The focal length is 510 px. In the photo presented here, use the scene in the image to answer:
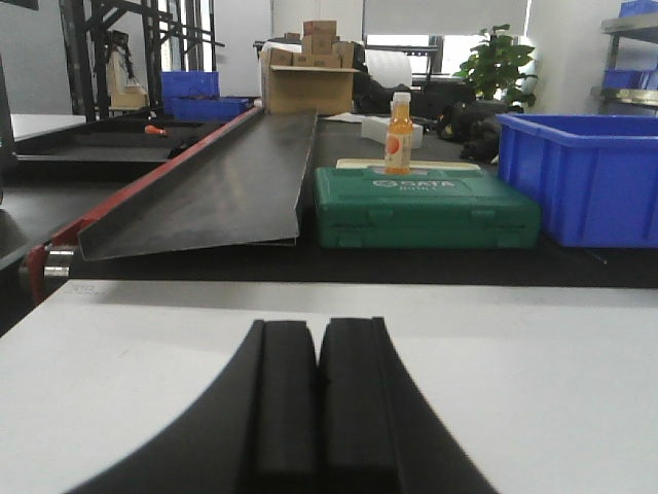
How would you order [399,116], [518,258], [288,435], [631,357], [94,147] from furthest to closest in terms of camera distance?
[94,147], [399,116], [518,258], [631,357], [288,435]

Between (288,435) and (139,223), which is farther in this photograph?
(139,223)

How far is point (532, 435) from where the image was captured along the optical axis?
45.1 centimetres

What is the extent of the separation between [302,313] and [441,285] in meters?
0.223

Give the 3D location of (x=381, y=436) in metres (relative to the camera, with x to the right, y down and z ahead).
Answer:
(0.010, 0.033, 0.079)

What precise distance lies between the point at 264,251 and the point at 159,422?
1.179ft

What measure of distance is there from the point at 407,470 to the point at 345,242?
27.54 inches

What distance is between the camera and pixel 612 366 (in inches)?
21.94

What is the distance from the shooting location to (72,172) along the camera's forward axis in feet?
5.286

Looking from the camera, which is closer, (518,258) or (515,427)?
(515,427)

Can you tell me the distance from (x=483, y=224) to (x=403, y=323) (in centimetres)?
23.0

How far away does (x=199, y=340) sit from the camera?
59.3 centimetres

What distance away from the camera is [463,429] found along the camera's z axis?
0.457m

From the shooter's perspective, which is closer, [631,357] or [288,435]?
[288,435]

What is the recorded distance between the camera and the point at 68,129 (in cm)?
235.1

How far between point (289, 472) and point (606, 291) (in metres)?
0.790

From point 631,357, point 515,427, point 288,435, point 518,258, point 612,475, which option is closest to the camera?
point 288,435

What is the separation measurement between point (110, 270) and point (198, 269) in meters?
0.133

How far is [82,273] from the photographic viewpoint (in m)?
0.755

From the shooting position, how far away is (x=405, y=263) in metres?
0.770

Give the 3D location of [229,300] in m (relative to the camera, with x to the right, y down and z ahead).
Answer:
(-0.120, 0.105, 0.693)

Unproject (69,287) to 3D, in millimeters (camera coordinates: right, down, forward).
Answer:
(-349, 91, 717)

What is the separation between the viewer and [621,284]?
0.755 metres
